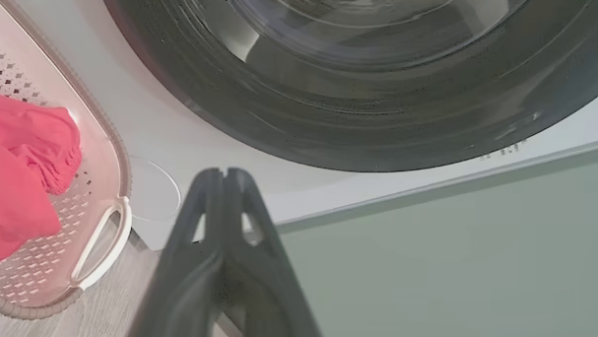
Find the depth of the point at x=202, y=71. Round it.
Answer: approx. 47 centimeters
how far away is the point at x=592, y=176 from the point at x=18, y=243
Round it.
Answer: approx. 59 centimeters
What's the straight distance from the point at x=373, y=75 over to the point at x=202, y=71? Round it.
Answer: approx. 17 centimeters
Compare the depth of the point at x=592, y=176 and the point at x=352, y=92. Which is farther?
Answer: the point at x=592, y=176
